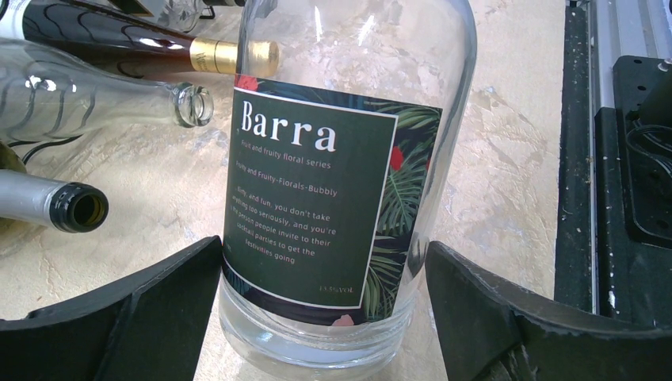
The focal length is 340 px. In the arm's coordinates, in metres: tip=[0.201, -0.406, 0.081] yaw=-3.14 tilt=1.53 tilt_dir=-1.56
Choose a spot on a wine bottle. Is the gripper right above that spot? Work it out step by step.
Wine bottle: pixel (63, 205)
Spot straight below the gripper: (323, 248)
Error right in the picture ≈ -0.147 m
Error up in the picture ≈ 0.036 m
Picture right, in the arm's axes = (cos(yaw), sin(yaw)) = (cos(-3.14), sin(-3.14)) = (-1.000, -0.002)
Picture up, in the arm's axes = (-sin(yaw), cos(yaw)) = (0.002, -1.000)
Move = error right × picture right + error up × picture up = -0.147 × (-1.000, -0.002) + 0.036 × (0.002, -1.000) = (0.147, -0.036) m
New position = tip + move = (0.201, -0.406) + (0.147, -0.036) = (0.348, -0.442) m
Length of the move = √(0.147² + (-0.036)²) = 0.151 m
Lined up (within 0.02 m)? 0.151 ≥ 0.02, so no
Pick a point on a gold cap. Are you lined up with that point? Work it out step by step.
Gold cap: pixel (213, 53)
Spot straight below the gripper: (323, 248)
Error right in the picture ≈ -0.110 m
Error up in the picture ≈ 0.213 m
Picture right, in the arm's axes = (cos(yaw), sin(yaw)) = (cos(-3.14), sin(-3.14)) = (-1.000, -0.002)
Picture up, in the arm's axes = (-sin(yaw), cos(yaw)) = (0.002, -1.000)
Move = error right × picture right + error up × picture up = -0.110 × (-1.000, -0.002) + 0.213 × (0.002, -1.000) = (0.110, -0.213) m
New position = tip + move = (0.201, -0.406) + (0.110, -0.213) = (0.311, -0.619) m
Length of the move = √(0.110² + (-0.213)²) = 0.240 m
Lined up (within 0.02 m)? 0.240 ≥ 0.02, so no
